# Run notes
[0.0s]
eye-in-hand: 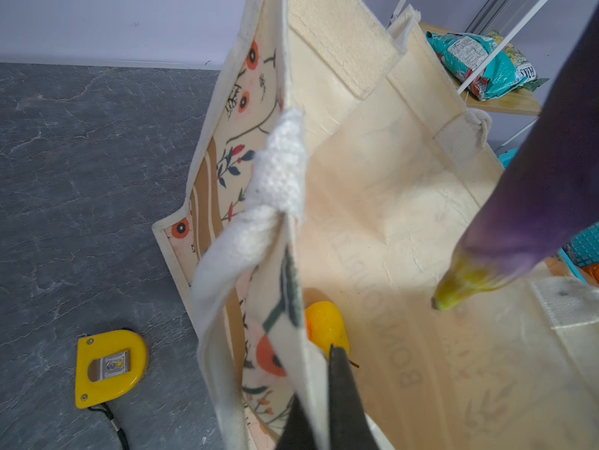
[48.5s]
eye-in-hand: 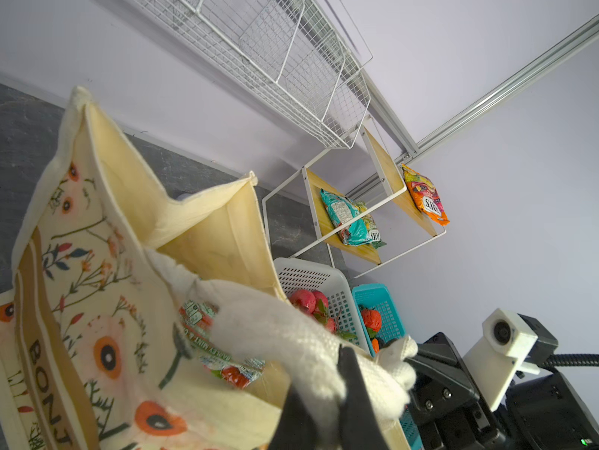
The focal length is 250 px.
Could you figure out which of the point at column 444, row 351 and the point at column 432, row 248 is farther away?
point at column 432, row 248
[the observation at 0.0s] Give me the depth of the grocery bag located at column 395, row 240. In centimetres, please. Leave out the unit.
26.7
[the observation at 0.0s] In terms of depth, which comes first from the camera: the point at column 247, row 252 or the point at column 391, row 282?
point at column 247, row 252
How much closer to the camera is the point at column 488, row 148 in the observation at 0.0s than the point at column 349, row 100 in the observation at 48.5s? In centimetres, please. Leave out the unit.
43.1
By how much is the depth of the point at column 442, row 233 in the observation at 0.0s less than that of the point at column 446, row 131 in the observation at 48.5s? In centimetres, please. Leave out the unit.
55.5
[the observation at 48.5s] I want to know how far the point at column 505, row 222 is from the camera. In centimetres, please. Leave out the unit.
68.0
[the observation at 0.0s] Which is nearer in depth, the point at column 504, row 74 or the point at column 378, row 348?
point at column 378, row 348
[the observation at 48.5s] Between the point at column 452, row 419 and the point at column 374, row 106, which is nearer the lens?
point at column 452, row 419
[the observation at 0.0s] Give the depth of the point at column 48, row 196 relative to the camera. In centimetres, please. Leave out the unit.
32.8
